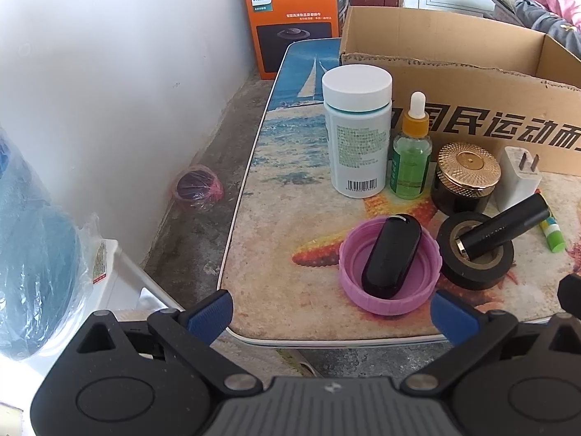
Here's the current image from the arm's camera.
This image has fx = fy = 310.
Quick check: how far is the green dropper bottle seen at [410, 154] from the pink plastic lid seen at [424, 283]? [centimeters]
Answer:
approx. 10.1 centimeters
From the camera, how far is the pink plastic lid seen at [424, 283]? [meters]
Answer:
approx. 0.204 meters
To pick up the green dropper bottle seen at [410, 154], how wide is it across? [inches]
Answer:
approx. 1.3 inches
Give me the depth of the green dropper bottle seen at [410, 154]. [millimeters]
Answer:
approx. 234 millimeters
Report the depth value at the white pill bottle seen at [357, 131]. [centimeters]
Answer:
approx. 21.7 centimeters
